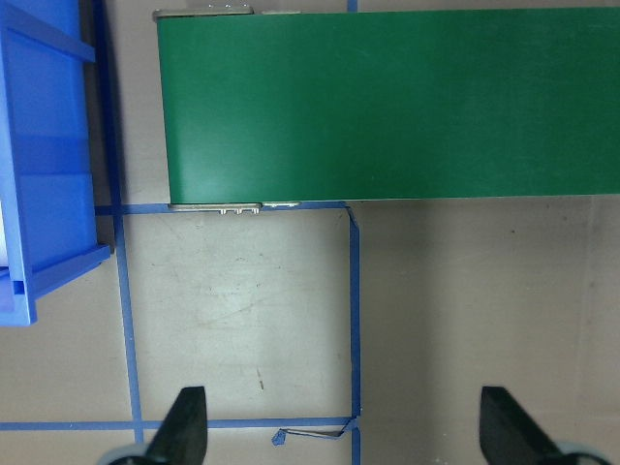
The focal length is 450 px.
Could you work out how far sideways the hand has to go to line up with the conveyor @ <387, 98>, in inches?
1.9 inches right
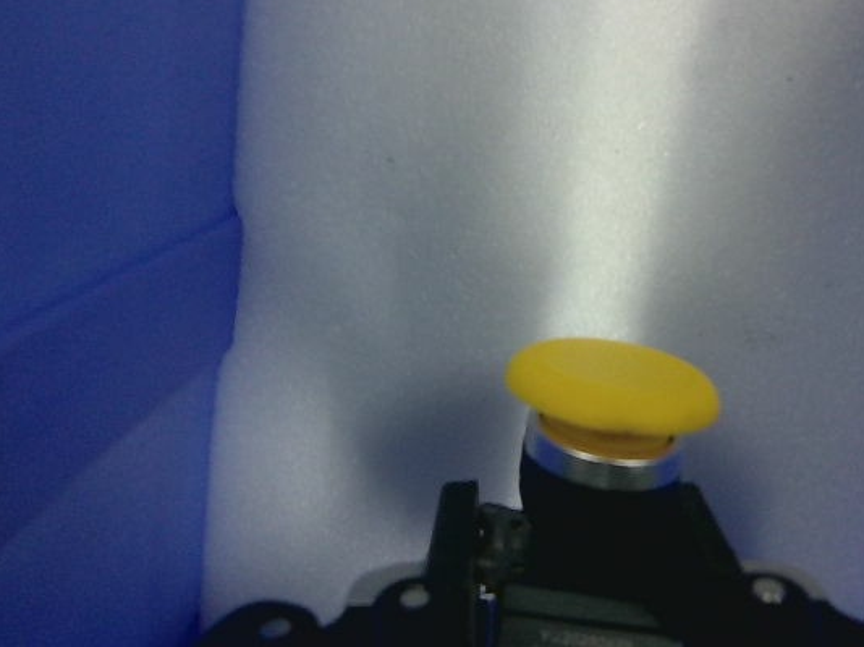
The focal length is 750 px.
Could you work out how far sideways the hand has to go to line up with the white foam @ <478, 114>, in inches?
0.8 inches left
